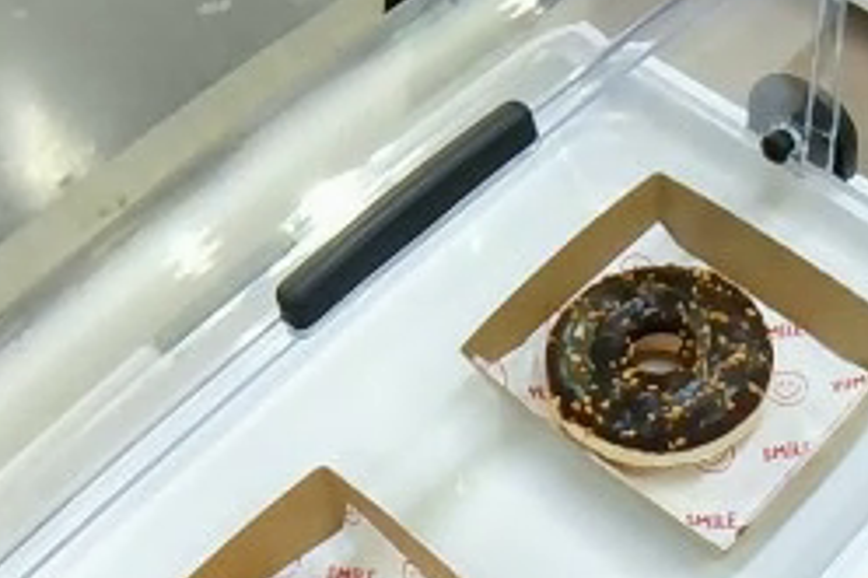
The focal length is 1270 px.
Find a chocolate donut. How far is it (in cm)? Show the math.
Location: (659, 352)
Edges: (547, 366), (771, 366)
Apparent size = 771 - 547 = 224 px
Actual size: about 9.0 cm
Depth = focal length * actual size / apparent size = 1270 * 9.0 / 224 = 51.0 cm
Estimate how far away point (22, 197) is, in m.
1.705
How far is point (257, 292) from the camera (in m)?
0.342
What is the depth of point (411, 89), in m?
0.381
